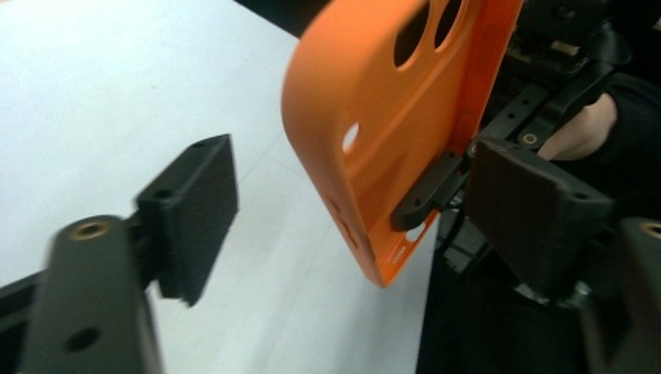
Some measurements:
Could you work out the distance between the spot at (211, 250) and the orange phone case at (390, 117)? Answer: approx. 63 mm
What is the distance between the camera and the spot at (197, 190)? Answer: approx. 85 mm
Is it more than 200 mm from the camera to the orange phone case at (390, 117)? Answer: no
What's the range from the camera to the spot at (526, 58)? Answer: approx. 156 mm
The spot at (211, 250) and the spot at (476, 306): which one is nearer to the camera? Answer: the spot at (211, 250)
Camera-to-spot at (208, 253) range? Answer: approx. 93 mm
